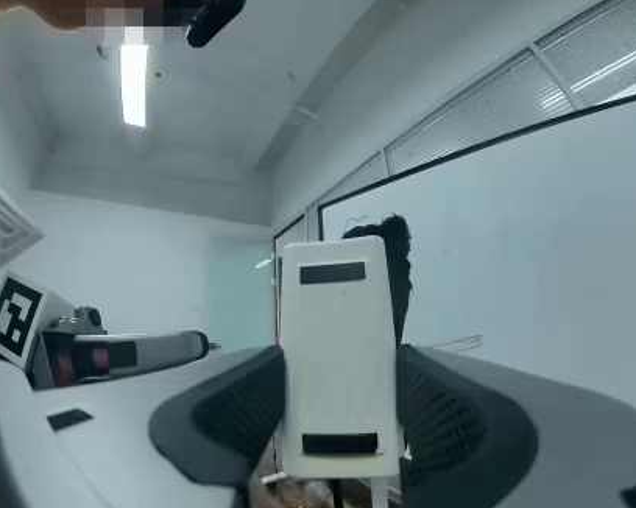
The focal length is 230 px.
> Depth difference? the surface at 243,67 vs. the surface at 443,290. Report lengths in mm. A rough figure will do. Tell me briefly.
By about 1234 mm.
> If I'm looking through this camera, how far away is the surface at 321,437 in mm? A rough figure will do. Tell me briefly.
The camera is 88 mm from the surface at 321,437.
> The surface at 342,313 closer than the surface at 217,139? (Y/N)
Y.
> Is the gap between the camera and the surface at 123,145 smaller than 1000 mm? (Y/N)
N.
